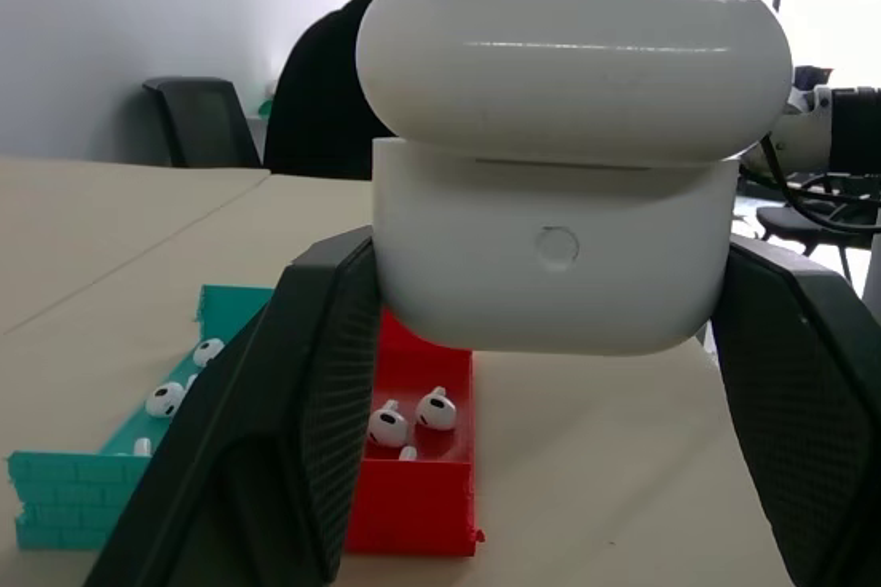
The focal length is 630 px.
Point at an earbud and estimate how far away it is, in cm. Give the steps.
Pixel: (434, 410)
Opposite edges: (436, 388), (436, 429)
Span in the image = 429 - 388 = 41 px
Real span ~ 1.8 cm
Distance from the camera = focal length * real span / span in the image = 630 * 1.8 / 41 = 27.7 cm
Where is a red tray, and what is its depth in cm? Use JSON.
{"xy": [414, 503], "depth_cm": 19.9}
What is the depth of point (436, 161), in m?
0.085
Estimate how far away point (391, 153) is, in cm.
8.7
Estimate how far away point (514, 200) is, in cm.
8.5
